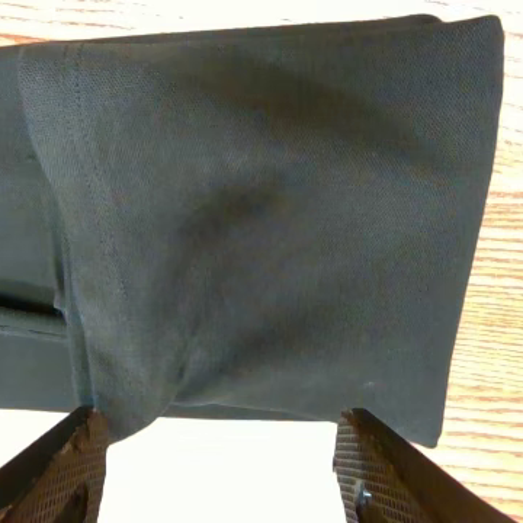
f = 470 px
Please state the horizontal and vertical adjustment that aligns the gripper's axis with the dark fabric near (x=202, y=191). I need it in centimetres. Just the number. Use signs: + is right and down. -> (-1, -2)
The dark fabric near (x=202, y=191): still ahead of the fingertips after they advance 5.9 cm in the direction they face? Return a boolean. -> true
